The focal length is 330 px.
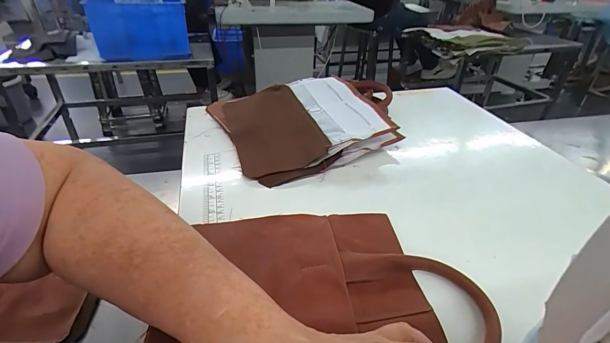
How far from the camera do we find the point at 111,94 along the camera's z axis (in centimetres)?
225.8

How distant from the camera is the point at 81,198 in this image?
0.788 feet

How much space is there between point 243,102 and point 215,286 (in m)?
0.45

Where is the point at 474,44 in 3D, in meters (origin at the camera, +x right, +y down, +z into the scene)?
(0.827, -0.622, 1.613)

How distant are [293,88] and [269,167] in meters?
0.24

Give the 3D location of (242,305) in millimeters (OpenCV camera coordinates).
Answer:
(-37, 79, 194)

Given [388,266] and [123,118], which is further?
[123,118]

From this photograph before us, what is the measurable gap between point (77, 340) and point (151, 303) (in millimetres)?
428

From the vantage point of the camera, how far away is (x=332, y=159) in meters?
0.44

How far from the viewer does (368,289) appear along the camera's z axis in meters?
0.29

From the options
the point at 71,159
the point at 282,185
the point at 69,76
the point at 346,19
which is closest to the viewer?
the point at 71,159

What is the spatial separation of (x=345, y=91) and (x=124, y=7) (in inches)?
50.54

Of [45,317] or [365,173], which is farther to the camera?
[45,317]

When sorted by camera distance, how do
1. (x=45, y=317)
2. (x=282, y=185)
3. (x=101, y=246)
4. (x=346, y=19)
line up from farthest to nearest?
(x=346, y=19)
(x=45, y=317)
(x=282, y=185)
(x=101, y=246)

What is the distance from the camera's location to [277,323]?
0.631 ft

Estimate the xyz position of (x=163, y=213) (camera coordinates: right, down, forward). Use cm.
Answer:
(-10.5, 3.1, 24.6)

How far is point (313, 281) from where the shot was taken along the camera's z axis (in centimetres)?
28.2

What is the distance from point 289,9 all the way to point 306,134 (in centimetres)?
136.0

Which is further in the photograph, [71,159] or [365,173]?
[365,173]

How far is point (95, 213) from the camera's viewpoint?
0.23 meters

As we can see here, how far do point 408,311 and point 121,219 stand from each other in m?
0.23

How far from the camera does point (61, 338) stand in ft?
1.62

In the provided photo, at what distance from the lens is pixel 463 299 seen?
0.28 meters
